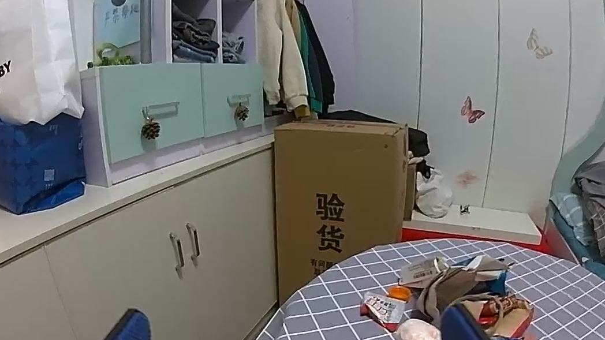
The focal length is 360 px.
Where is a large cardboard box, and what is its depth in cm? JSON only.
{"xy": [340, 174], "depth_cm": 118.8}
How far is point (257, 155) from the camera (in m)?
1.197
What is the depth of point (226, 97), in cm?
113.9
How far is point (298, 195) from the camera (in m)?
1.278
